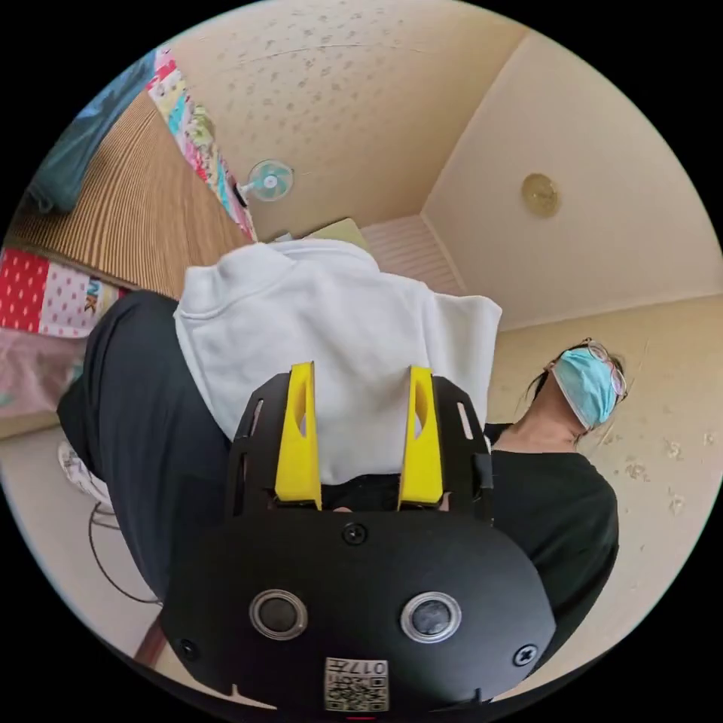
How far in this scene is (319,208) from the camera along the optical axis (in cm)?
264.0

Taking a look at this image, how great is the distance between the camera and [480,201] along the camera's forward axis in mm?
2292

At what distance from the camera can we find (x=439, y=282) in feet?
12.379

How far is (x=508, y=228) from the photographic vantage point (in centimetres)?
218.5

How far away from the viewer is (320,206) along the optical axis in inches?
102.46

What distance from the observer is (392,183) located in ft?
8.415

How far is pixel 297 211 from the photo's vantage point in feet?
8.224

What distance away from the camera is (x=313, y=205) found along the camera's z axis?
99.53 inches
